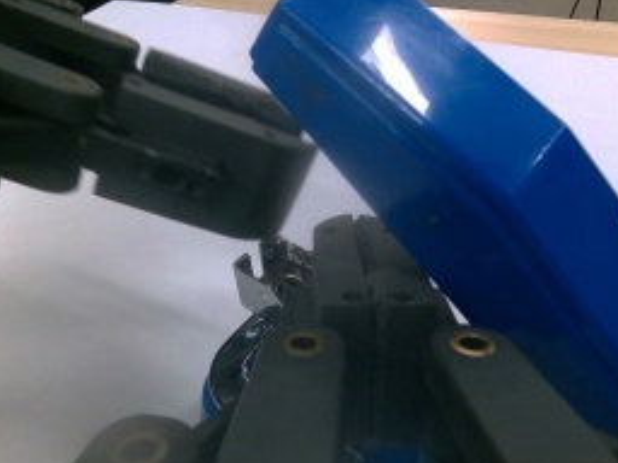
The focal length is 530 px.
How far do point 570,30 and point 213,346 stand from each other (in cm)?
31.8

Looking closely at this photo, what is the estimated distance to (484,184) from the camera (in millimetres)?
78

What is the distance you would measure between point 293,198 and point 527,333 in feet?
0.19

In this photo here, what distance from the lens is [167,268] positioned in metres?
0.19

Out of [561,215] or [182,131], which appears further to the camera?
[182,131]

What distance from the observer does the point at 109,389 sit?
151 millimetres

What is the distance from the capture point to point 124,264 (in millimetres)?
191

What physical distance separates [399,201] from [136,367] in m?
0.11

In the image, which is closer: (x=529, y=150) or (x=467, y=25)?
(x=529, y=150)

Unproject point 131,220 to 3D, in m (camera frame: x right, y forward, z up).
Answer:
(-0.071, 0.210, 0.004)

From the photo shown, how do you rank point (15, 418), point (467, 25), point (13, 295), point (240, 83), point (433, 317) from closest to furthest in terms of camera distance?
point (433, 317), point (240, 83), point (15, 418), point (13, 295), point (467, 25)

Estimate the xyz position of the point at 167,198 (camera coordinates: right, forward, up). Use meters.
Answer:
(-0.029, 0.107, 0.007)

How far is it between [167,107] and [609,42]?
319mm

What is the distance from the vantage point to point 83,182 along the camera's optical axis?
9.26 inches

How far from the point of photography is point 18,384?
156mm

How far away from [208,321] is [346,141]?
0.09 m

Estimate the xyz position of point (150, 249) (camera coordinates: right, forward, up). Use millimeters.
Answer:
(-59, 196, -7)

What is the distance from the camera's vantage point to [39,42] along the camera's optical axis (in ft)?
0.39

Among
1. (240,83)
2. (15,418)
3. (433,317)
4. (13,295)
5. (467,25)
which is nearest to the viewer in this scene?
(433,317)

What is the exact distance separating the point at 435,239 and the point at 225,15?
35.6cm

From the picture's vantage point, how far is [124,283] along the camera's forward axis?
18.3 centimetres

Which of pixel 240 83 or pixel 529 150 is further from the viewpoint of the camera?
pixel 240 83

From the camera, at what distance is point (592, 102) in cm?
23.1
